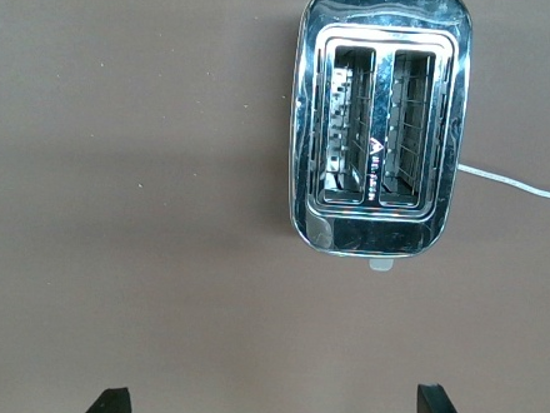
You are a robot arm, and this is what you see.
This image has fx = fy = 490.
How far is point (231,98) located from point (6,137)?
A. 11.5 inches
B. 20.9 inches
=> A.
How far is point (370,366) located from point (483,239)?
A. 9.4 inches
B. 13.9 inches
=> A.
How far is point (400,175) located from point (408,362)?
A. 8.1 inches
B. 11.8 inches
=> B.
